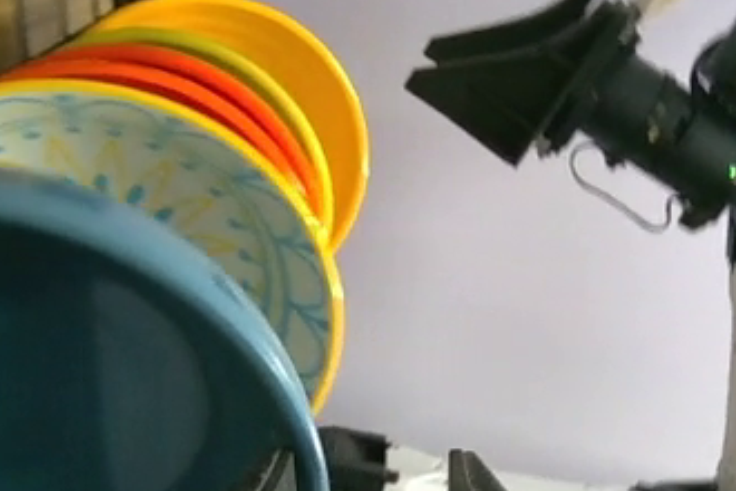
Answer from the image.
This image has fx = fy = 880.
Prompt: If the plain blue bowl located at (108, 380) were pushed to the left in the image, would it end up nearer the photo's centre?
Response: no

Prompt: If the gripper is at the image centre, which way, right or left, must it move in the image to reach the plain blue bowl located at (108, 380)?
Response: left

